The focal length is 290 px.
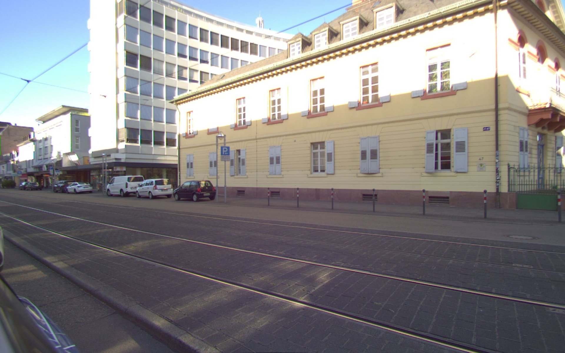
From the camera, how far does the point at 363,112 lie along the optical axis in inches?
660

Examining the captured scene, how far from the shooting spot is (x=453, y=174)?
13931mm

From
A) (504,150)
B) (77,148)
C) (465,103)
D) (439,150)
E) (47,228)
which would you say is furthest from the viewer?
(77,148)

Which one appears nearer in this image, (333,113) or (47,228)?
(47,228)

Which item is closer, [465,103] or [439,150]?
[465,103]

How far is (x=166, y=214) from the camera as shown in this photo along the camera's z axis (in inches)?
488

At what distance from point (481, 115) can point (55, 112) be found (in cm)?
6719

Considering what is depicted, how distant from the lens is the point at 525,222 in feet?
31.1

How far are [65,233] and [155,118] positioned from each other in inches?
1389

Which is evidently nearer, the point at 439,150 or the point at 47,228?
the point at 47,228

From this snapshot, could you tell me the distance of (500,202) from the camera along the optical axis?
41.8 ft

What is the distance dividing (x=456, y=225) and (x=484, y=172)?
19.4 feet

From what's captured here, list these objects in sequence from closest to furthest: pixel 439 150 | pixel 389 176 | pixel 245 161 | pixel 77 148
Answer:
pixel 439 150 → pixel 389 176 → pixel 245 161 → pixel 77 148

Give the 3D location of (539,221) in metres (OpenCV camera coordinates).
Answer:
(8.47, 1.45, 9.53)

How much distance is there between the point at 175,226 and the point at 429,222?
8.46m

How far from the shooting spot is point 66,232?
8197 mm

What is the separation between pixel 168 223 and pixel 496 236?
923cm

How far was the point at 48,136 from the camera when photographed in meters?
58.4

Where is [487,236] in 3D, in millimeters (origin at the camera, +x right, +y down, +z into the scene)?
(5103, 1457, 7147)

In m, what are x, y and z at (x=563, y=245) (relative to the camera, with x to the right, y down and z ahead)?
(5.67, 1.35, 5.83)

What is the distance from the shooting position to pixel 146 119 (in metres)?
39.5

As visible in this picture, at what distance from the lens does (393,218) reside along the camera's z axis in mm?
11050

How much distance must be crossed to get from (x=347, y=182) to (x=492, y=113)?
7610 millimetres
